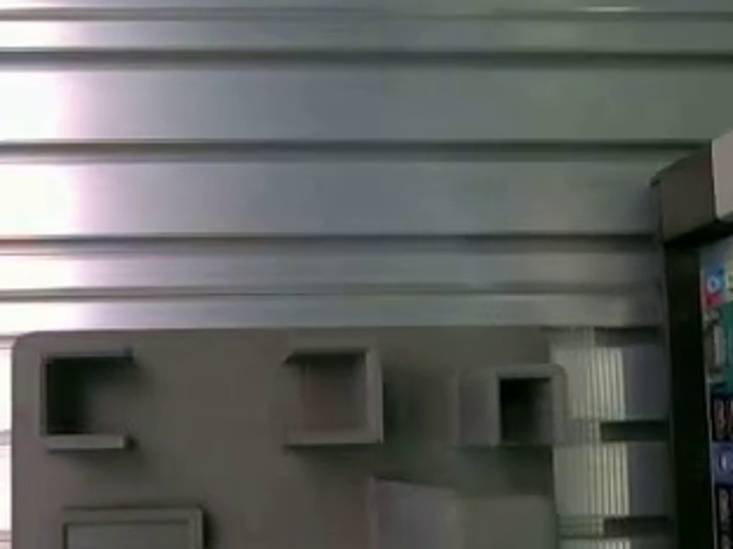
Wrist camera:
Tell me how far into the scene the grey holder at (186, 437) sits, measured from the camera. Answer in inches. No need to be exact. 14 inches.
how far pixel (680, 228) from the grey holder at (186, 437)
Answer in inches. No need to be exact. 8 inches.
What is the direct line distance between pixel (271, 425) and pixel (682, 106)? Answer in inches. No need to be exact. 9 inches.
